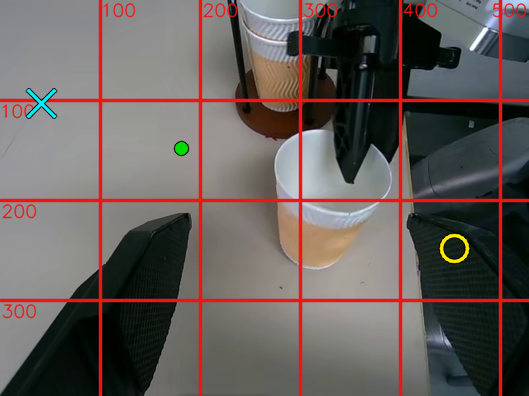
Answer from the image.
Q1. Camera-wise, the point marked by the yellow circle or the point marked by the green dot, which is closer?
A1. The point marked by the yellow circle.

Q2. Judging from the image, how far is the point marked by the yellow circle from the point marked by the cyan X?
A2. 41.4 centimetres.

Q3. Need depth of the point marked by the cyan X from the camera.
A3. 35.0 centimetres.

